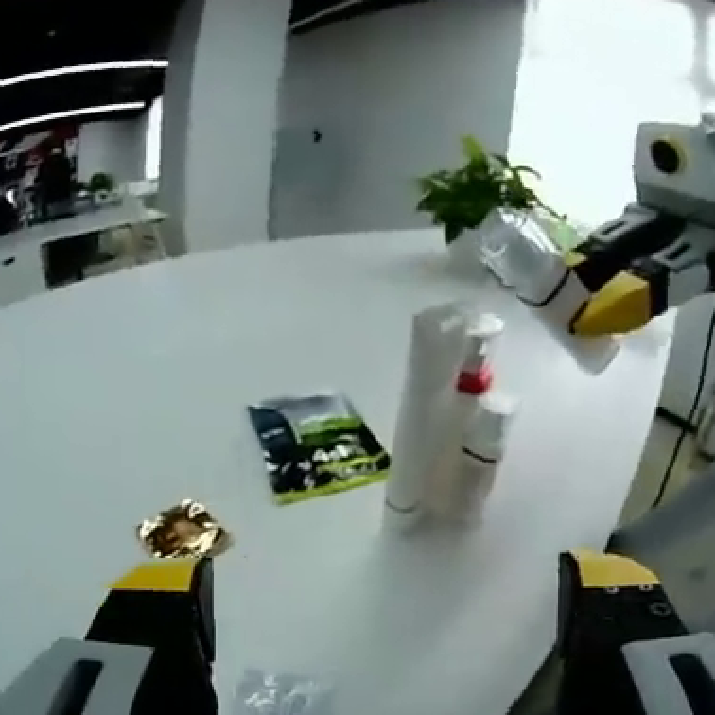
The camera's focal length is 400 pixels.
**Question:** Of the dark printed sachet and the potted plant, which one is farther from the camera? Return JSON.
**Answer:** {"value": "potted plant"}

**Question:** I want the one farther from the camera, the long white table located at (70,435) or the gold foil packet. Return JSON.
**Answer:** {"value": "long white table"}

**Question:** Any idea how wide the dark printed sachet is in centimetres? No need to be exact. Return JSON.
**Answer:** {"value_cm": 11}

